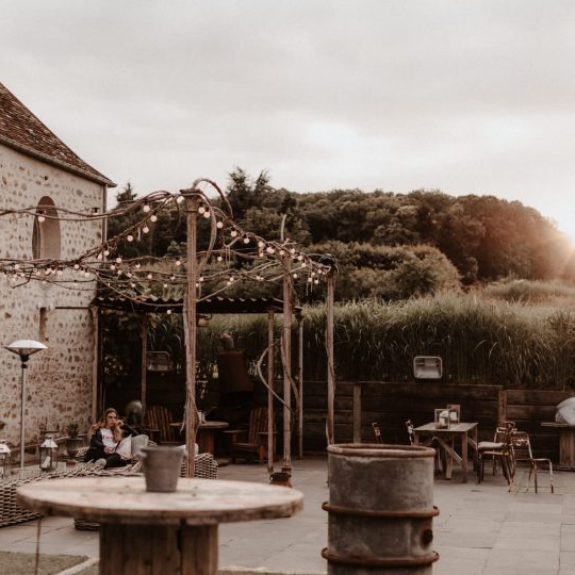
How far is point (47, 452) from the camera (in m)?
10.750
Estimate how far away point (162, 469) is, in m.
4.715
